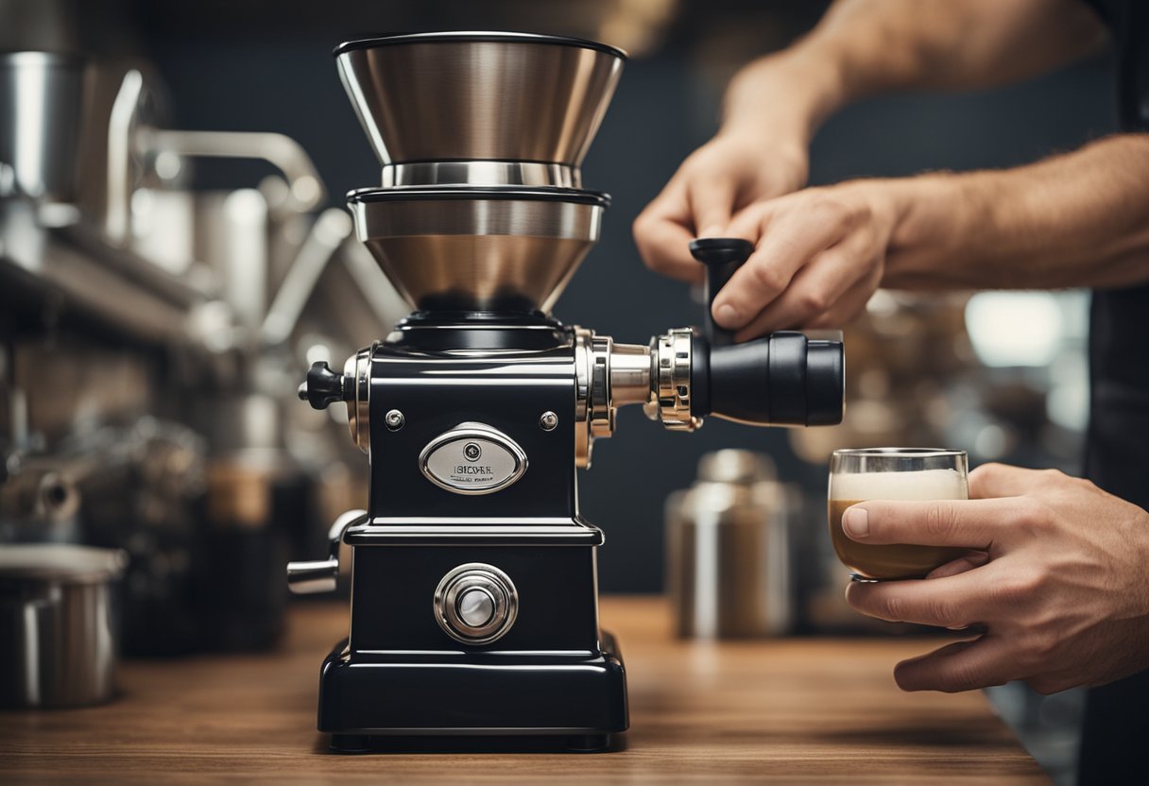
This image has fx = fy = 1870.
* **the metal canister near <730, 550> vs the coffee grinder farther:** the metal canister
* **the metal canister near <730, 550> distance from the coffee grinder near <501, 400>:** 55.6 centimetres
* **the grinder nameplate distance from lens:** 112.3 centimetres
* **depth reading for the surface at <526, 145>:** 115.6 centimetres
* **the surface at <765, 226> distance to camera:** 118.6 centimetres
* **the surface at <528, 173> camera distance:** 116.2 centimetres
* **the surface at <494, 374> depth (from camera):** 112.4 centimetres
